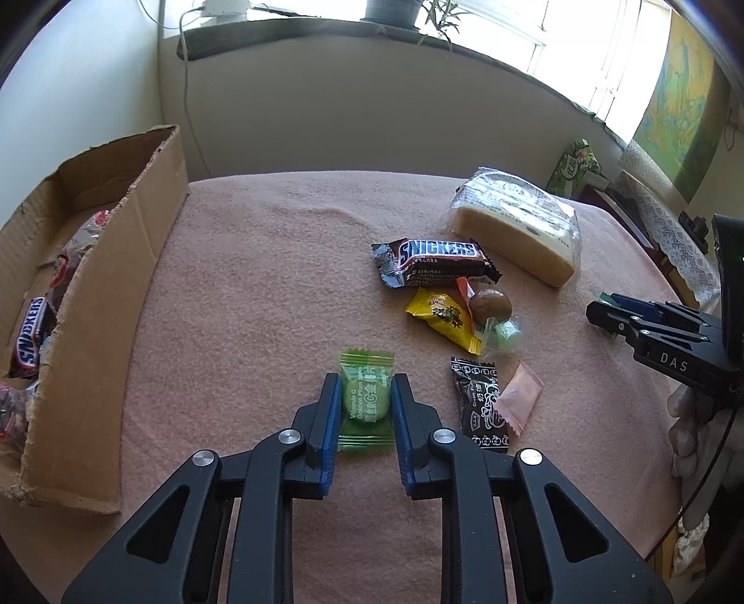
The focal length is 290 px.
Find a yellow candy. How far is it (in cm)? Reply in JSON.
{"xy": [444, 321], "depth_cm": 14.4}
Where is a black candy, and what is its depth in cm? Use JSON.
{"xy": [479, 404], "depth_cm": 11.7}
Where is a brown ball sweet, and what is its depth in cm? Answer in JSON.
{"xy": [489, 305], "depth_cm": 15.0}
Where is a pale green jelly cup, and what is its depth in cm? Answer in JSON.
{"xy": [507, 332], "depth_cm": 13.9}
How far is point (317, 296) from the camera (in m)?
0.151
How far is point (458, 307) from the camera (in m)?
0.153
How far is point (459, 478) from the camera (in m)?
0.058
